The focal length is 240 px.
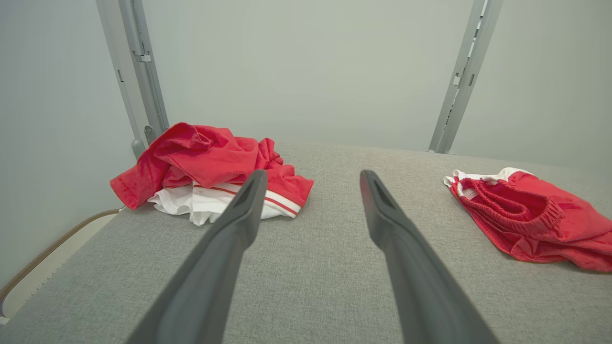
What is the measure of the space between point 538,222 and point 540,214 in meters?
0.02

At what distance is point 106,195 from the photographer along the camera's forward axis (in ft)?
2.18

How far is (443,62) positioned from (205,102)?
0.80 metres

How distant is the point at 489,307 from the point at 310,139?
27.95 inches

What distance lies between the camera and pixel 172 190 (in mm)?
321

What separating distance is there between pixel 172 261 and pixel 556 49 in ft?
3.49

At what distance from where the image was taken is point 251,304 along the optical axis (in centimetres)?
21.2

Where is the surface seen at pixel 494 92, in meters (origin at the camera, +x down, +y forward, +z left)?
(-0.229, 0.723, -0.598)

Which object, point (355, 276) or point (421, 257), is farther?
point (355, 276)

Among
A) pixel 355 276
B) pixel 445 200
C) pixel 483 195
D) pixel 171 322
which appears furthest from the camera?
pixel 445 200

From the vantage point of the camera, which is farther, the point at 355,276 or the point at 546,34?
the point at 546,34

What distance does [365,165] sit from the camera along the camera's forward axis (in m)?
0.43

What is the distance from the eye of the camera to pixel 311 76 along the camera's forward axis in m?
0.77

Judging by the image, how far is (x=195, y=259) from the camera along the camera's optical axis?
0.06 metres

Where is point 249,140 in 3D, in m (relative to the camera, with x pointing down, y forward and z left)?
(-0.040, 0.382, 0.092)

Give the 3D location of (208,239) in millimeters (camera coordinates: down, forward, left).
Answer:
(22, 69, 29)

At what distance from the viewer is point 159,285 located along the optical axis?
22.3 centimetres

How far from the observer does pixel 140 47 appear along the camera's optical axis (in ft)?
2.48

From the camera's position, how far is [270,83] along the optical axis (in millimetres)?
788

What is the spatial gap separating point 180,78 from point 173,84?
40 millimetres

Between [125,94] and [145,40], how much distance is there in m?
0.20

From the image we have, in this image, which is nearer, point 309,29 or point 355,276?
point 355,276

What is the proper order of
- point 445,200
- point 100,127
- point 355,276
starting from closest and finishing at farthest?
1. point 355,276
2. point 445,200
3. point 100,127
